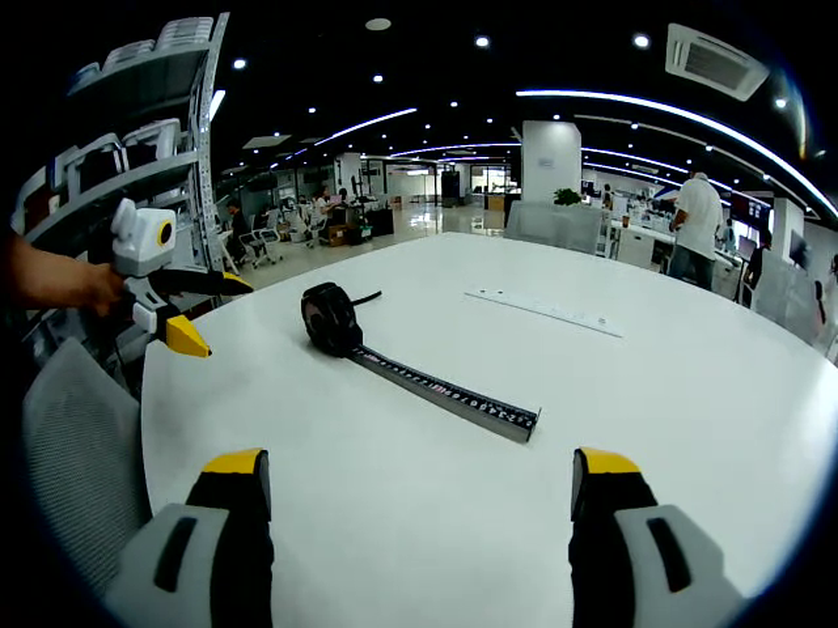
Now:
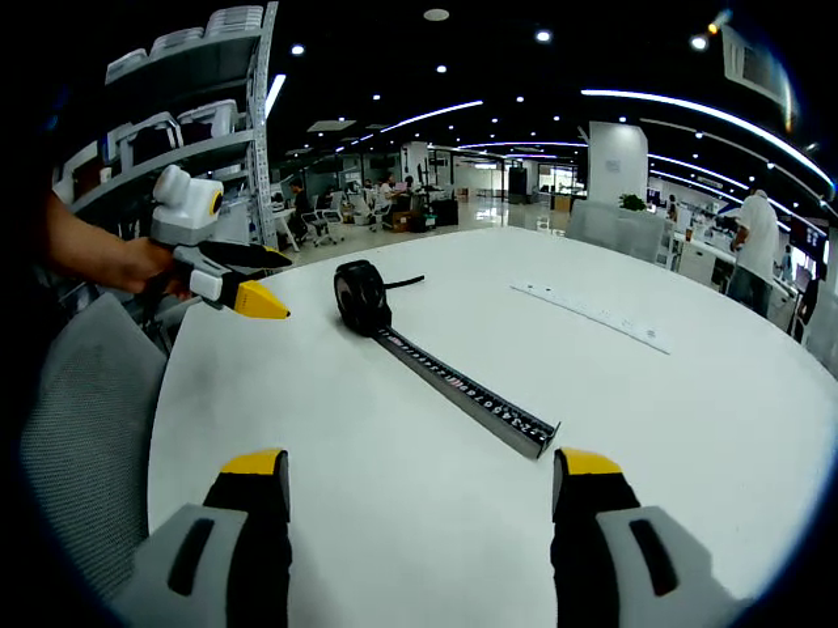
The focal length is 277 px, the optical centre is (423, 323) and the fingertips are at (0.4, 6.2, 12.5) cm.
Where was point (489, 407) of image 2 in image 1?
[475, 406]
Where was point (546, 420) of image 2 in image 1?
[528, 408]
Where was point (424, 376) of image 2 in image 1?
[406, 386]
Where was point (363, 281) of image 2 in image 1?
[332, 304]
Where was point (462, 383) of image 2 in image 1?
[446, 389]
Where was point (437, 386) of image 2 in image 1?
[421, 394]
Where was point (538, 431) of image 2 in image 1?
[523, 418]
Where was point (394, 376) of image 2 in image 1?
[373, 389]
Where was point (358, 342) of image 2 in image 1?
[331, 362]
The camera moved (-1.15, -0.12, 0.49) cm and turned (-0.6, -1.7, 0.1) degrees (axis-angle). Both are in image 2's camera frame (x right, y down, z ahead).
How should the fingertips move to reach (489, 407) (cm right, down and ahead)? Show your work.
Same point in image 1: (475, 406)
Lens distortion: small
Corrected for the turn = (475, 406) rotated by (0.6, 1.7, -0.1) degrees = (484, 403)
Parallax in x = 484 - 489 = -5 px, too small to triangulate
Depth ~ 23.9 cm
Right of the camera ~ 5.9 cm
Down from the camera ~ 7.7 cm
Offset = (right, down, depth) - fingertips = (5.9, 7.7, 23.9) - (0.4, 6.2, 12.5) = (5.5, 1.5, 11.4) cm
Between the fingers? no
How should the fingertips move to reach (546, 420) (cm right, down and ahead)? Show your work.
Same point in image 1: (528, 408)
Lens distortion: too large to triangulate
Depth ~ 23.0 cm
Right of the camera ~ 11.5 cm
Down from the camera ~ 9.1 cm
Offset = (right, down, depth) - fingertips = (11.5, 9.1, 23.0) - (0.4, 6.2, 12.5) = (11.1, 2.9, 10.5) cm
Between the fingers? no
